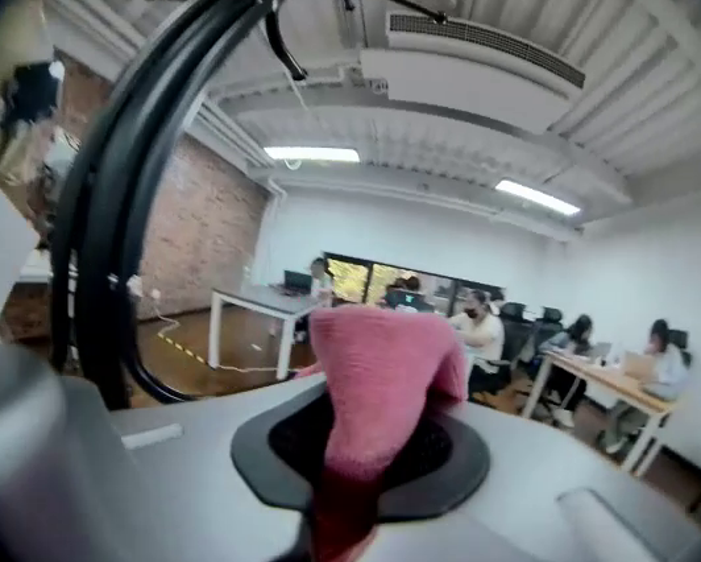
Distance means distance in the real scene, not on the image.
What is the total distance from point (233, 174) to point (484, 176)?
3.912 meters

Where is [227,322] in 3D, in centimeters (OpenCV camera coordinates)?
(-174.9, 59.1, 260.0)

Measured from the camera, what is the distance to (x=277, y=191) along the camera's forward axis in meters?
3.317

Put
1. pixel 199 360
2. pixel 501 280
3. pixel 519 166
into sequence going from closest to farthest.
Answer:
1. pixel 199 360
2. pixel 519 166
3. pixel 501 280

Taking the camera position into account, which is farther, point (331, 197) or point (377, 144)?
point (331, 197)

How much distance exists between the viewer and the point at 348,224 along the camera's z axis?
3466 mm

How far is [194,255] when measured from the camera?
2412 mm

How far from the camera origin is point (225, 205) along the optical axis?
2.760m

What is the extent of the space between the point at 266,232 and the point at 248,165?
124.0cm

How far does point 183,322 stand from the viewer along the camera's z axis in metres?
2.175

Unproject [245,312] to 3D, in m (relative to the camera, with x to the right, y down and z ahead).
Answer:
(-1.790, 0.532, 3.224)

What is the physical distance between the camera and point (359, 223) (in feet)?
11.270

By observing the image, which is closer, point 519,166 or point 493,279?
point 519,166

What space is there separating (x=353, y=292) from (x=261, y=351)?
198.8 centimetres

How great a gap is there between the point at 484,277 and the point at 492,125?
252.0cm

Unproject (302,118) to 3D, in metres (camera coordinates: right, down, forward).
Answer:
(-0.667, -2.127, 2.163)

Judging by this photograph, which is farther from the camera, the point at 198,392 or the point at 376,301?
the point at 376,301

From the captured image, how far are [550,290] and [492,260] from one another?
1.213m

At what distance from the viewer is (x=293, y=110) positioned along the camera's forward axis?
171.1 cm

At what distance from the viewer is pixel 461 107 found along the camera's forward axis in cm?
117.6

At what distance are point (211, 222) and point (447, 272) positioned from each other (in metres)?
3.842

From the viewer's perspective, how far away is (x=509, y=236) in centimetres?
296.6

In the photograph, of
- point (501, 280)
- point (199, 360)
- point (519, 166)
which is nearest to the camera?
point (199, 360)
